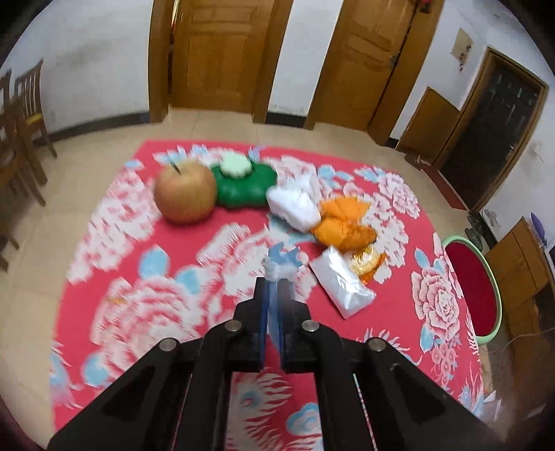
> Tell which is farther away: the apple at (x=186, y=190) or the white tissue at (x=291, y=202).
The white tissue
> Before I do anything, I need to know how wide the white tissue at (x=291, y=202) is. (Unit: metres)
0.048 metres
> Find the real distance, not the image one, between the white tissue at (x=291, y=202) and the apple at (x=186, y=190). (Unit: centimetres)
11.0 centimetres
